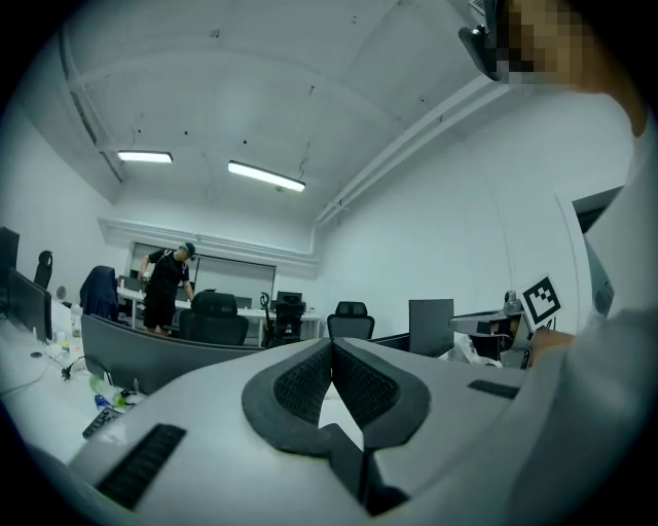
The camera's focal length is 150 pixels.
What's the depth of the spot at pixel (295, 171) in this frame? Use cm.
The depth is 259.2 centimeters.

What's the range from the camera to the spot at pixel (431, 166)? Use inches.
Depth: 57.2 inches.

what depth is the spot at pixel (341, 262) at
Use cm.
About 292.9 centimeters from the camera.

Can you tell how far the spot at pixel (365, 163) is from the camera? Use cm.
About 237.1 centimeters from the camera.

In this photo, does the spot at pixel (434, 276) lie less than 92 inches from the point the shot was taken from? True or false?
true

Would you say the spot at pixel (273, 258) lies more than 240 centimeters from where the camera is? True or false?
true

